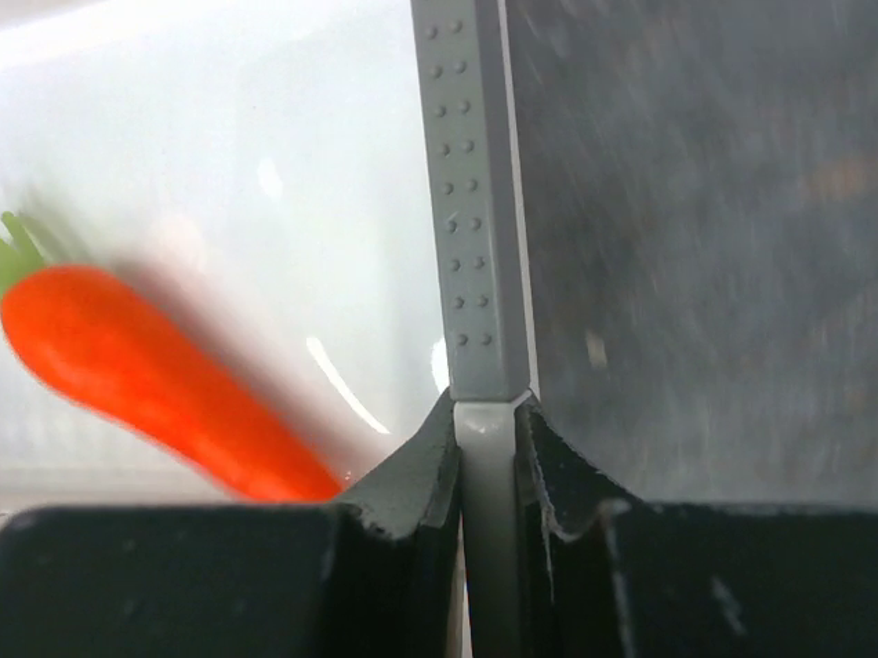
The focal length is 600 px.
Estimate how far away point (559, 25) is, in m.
0.249
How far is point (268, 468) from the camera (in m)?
0.203
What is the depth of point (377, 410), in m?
0.220
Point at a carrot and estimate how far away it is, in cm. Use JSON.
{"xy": [95, 341], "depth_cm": 19.8}
